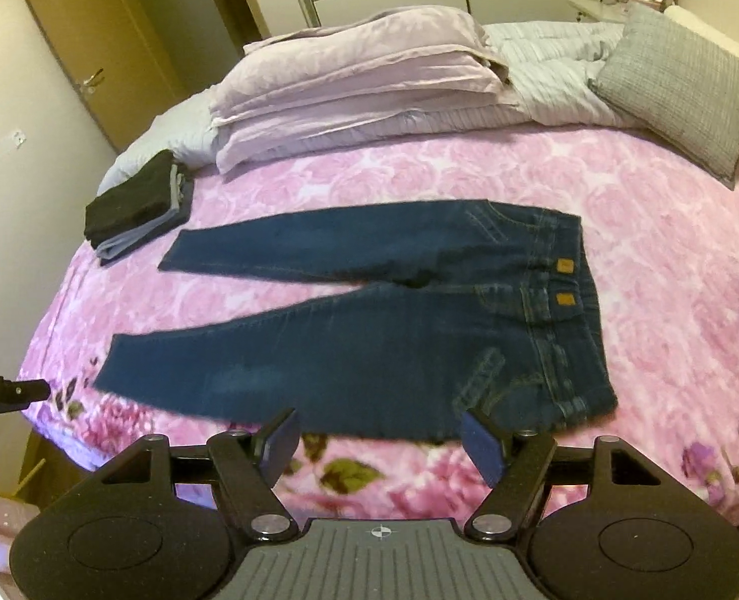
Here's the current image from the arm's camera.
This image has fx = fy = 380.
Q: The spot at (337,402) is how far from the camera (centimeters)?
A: 48.0 centimeters
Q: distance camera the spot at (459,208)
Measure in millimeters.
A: 651 millimeters
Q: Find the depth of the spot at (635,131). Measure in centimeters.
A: 69.5 centimeters
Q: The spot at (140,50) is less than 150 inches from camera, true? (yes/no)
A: Yes
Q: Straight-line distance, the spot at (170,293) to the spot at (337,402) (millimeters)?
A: 493 millimeters
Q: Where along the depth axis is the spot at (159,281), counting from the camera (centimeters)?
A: 78.0 centimeters
